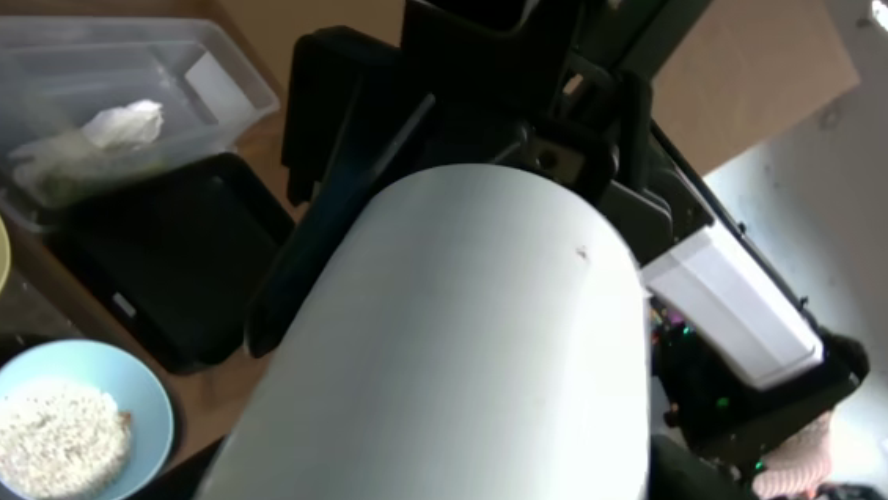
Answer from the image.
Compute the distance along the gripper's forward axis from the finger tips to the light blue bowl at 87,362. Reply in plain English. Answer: The approach depth from the fingertips to the light blue bowl at 87,362 is about 0.243 m.
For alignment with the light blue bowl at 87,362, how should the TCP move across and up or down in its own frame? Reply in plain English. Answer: To center the light blue bowl at 87,362 on the tool axis, the gripper moves 0.273 m left and 0.153 m down.
